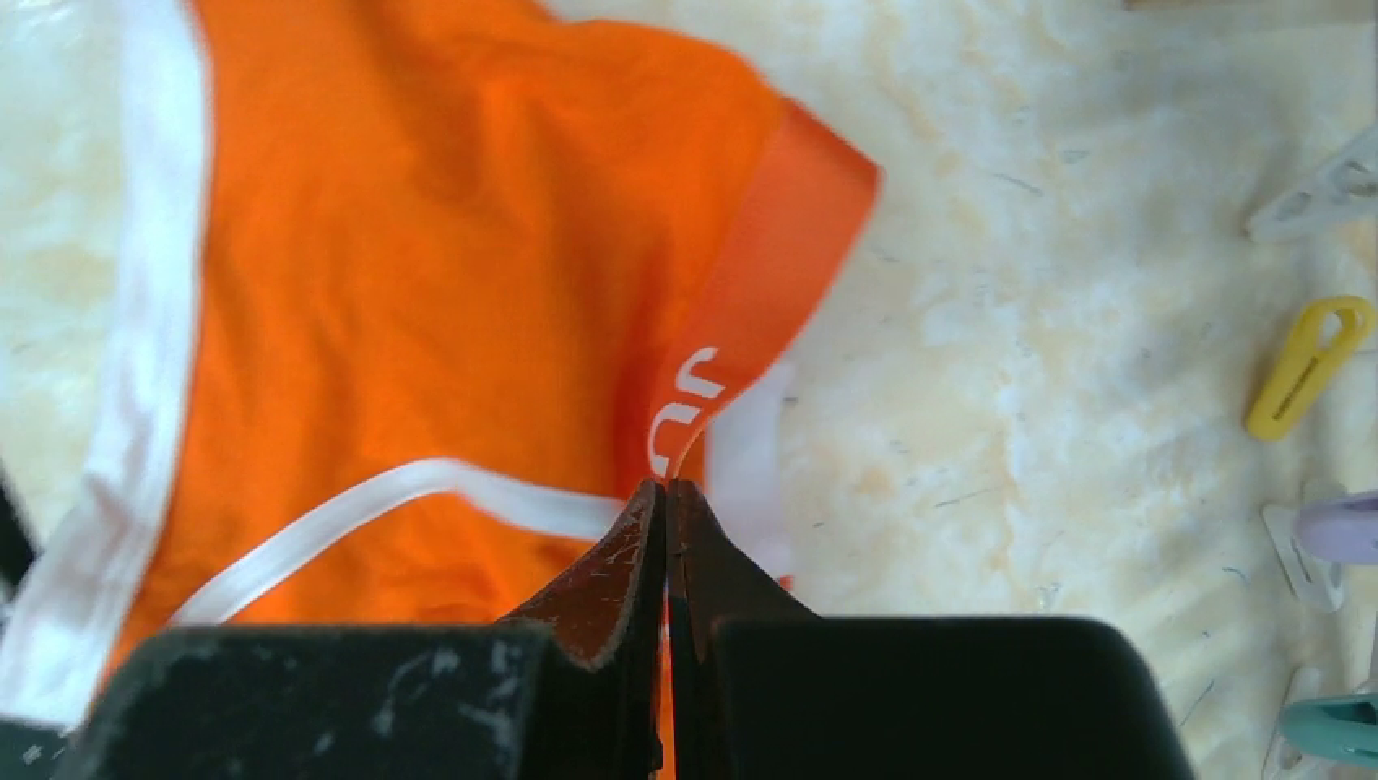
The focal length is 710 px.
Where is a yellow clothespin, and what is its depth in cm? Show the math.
Pixel: (1308, 361)
Edge pixels: (1284, 346), (1328, 382)
Span in pixels = √((1328 − 1284)² + (382 − 346)²) = 57 px
Physical span ≈ 2.2 cm
Depth = focal length × physical span ÷ span in pixels = 710 × 2.2 ÷ 57 = 27.4 cm
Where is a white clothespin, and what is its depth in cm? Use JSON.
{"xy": [1333, 199], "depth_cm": 27.6}
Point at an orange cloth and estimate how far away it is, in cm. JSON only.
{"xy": [504, 177], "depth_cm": 17.5}
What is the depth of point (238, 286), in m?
0.16
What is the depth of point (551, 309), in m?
0.18
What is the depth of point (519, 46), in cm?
17.1
